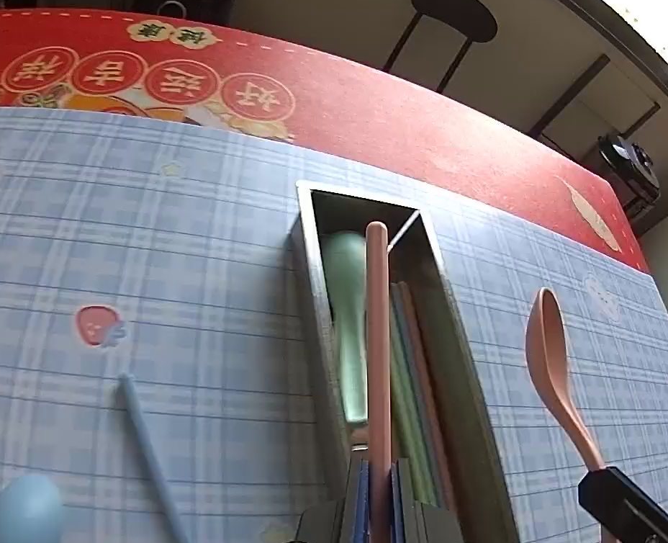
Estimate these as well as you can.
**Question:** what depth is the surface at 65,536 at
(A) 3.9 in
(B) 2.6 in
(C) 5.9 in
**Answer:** (C)

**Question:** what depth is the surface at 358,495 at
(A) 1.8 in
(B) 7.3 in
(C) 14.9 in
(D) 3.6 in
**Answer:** (D)

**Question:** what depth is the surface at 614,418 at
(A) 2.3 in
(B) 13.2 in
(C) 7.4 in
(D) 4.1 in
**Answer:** (B)

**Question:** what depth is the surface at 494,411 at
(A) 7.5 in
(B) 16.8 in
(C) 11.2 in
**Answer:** (C)

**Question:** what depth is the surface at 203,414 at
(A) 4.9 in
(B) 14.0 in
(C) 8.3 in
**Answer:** (C)

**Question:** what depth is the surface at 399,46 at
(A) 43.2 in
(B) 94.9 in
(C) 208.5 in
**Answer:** (A)

